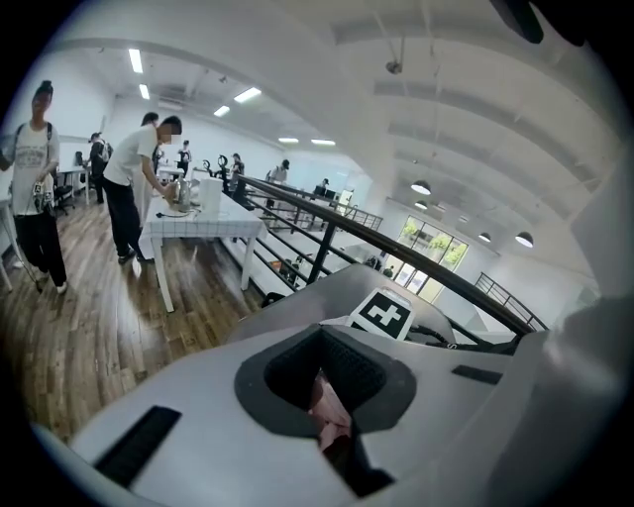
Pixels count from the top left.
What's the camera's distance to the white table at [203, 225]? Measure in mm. 799 mm
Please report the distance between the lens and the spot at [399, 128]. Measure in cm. 304.5 cm
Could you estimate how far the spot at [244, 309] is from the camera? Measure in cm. 120.1 cm
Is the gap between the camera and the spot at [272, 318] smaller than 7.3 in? Yes
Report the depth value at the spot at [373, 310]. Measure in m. 0.189 m
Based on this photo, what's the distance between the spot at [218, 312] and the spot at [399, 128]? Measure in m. 5.261 m
